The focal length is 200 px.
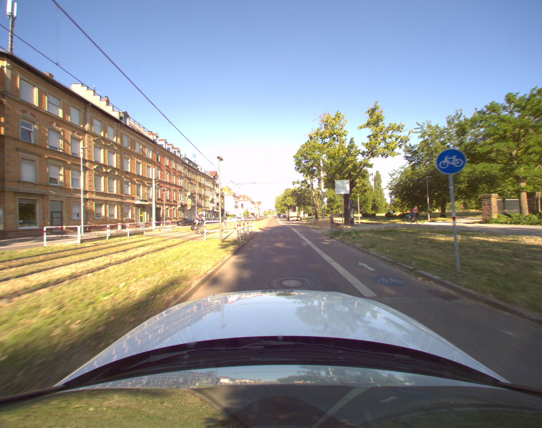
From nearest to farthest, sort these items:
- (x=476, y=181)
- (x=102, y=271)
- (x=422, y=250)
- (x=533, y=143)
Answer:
(x=102, y=271), (x=422, y=250), (x=533, y=143), (x=476, y=181)

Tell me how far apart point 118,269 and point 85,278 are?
0.78m

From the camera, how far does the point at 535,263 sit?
16.0ft

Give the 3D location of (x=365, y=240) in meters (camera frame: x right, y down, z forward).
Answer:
(4.62, 1.40, 10.31)

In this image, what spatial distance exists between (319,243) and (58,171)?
94.2ft

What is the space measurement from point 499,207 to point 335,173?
1314cm

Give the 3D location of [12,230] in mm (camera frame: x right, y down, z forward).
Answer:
(-23096, 1524, 17871)

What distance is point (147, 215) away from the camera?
120ft

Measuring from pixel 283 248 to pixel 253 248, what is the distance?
136 centimetres

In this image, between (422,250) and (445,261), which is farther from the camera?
(422,250)

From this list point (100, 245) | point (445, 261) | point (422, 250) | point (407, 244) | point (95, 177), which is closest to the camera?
point (445, 261)

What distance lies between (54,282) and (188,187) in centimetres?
5370

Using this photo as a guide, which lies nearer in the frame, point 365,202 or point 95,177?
point 95,177

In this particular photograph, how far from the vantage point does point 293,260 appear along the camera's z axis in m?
6.75

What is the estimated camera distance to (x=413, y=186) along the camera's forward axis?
27.8m

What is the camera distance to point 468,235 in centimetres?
1006

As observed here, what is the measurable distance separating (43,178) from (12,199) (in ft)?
10.8

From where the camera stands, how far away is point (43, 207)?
66.5 feet

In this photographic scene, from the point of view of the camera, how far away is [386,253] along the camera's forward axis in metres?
7.39

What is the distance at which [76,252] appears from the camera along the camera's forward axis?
8.89 meters

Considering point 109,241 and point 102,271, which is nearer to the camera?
point 102,271

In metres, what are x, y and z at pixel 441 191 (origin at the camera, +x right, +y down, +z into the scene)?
(18.73, -2.36, 22.86)

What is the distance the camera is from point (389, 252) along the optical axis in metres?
7.32
